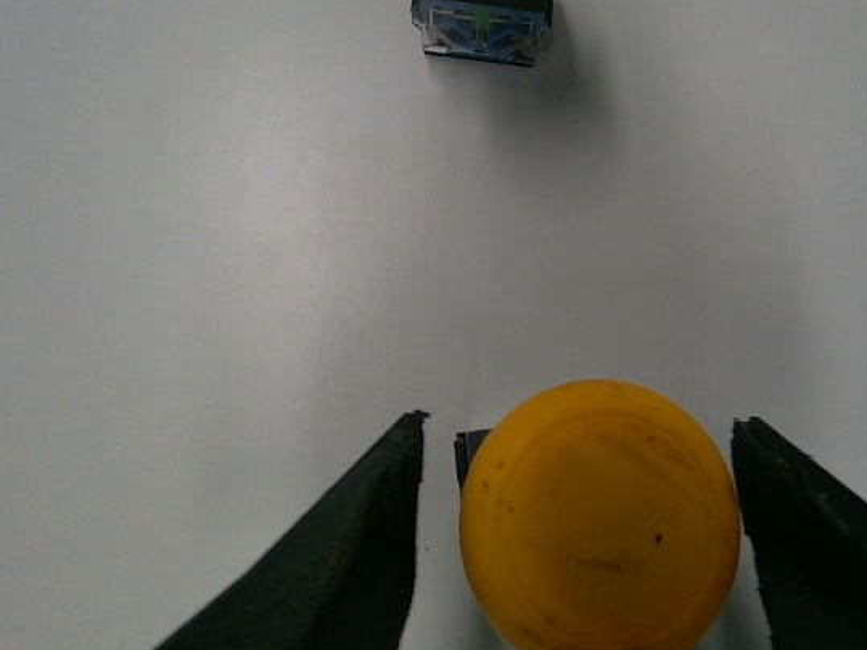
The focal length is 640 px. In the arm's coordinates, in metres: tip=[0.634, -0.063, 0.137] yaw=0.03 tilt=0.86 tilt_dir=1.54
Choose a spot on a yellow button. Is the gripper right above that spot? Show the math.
Yellow button: pixel (599, 525)
Spot straight below the gripper: (565, 433)
Offset right in the picture ≈ 0.002 m
Offset up in the picture ≈ -0.014 m
Picture right, in the arm's axes = (cos(yaw), sin(yaw)) = (cos(0.03), sin(0.03)) = (1.000, 0.030)
Picture up, in the arm's axes = (-sin(yaw), cos(yaw)) = (-0.030, 1.000)
Move = offset right · picture right + offset up · picture up = 0.002 · (1.000, 0.030) + (-0.014) · (-0.030, 1.000) = (0.002, -0.014) m
Goal = tip + move = (0.634, -0.063) + (0.002, -0.014) = (0.636, -0.077) m
Length of the move = √(0.002² + (-0.014)²) = 0.014 m
Lined up (within 0.02 m)? 0.014 < 0.02, so yes
